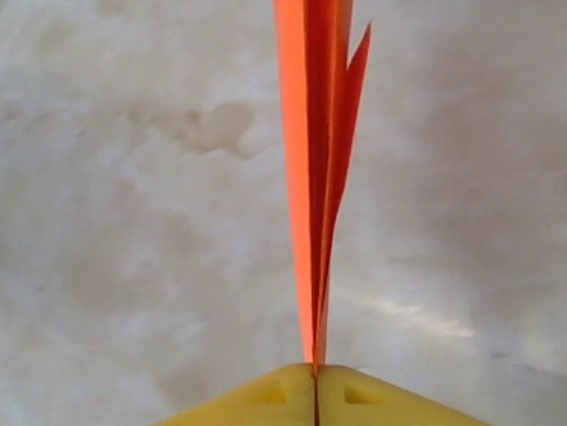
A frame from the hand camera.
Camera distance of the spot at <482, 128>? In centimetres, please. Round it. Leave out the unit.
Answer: 22
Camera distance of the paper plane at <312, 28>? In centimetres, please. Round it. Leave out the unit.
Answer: 9
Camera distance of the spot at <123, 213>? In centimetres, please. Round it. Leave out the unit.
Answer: 29
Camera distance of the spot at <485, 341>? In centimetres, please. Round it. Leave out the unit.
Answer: 21
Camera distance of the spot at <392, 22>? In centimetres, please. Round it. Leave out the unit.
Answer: 25
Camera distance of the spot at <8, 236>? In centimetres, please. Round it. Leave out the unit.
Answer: 33
